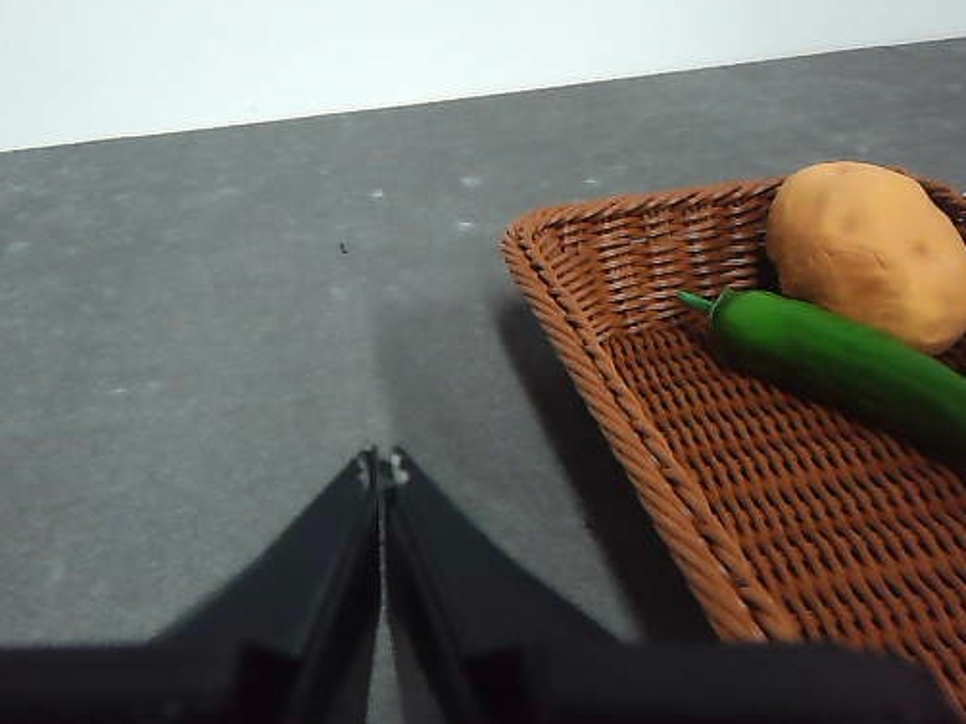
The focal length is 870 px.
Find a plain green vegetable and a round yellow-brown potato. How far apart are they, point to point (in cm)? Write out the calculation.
Plain green vegetable: at (792, 342), depth ≈ 33.2 cm
Round yellow-brown potato: at (863, 246), depth ≈ 33.2 cm
Difference across the image ≈ 4.5 cm
Depth difference = 33.2 - 33.2 = 0.0 cm
Distance = √(difference across the image² + depth difference²) = √(4.5² + 0.0²) = 4.5 cm
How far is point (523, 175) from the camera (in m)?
0.610
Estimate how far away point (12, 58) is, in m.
0.722
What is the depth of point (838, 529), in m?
0.280
